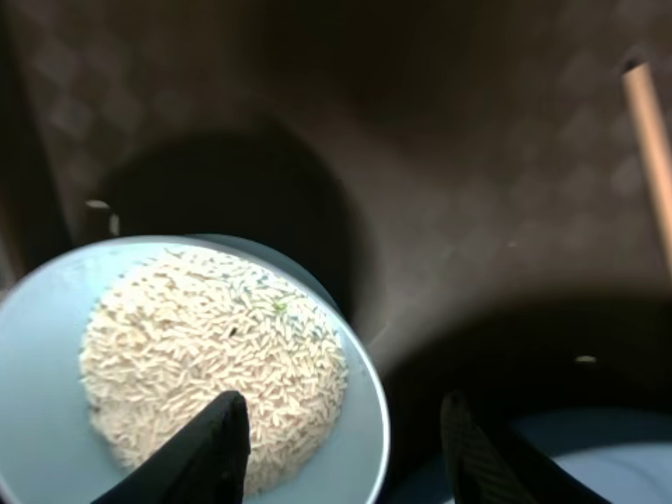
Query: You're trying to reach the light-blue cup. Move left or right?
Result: left
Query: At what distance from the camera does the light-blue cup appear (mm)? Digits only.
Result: 145
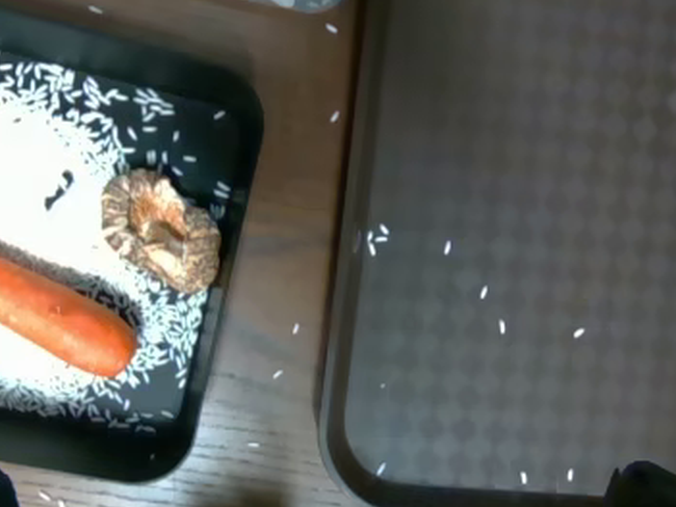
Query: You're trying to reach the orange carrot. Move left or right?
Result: left
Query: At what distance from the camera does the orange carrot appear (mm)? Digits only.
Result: 275
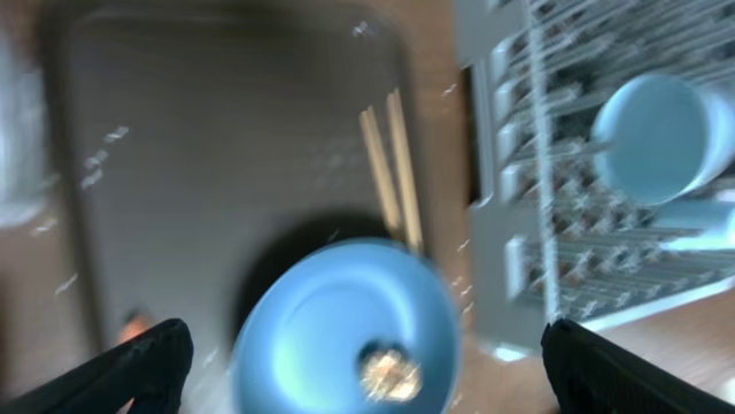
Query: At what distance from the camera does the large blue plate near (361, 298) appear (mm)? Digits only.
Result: 356
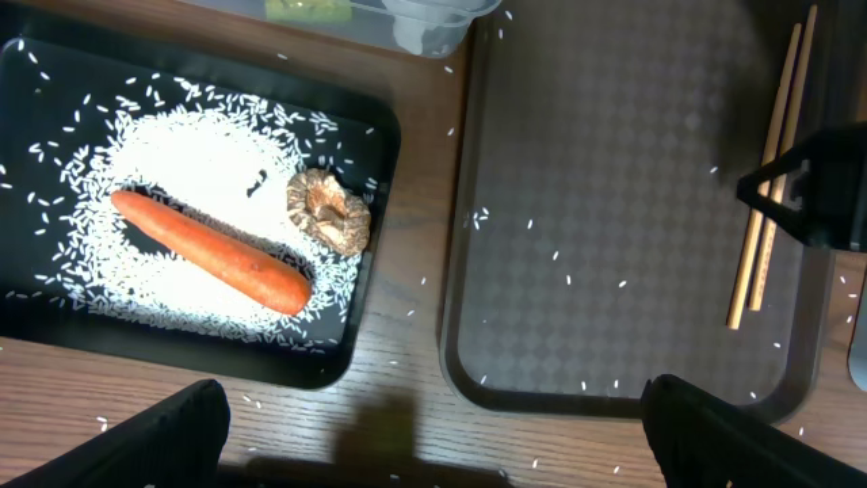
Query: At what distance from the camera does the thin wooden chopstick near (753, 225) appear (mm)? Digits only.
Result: 341
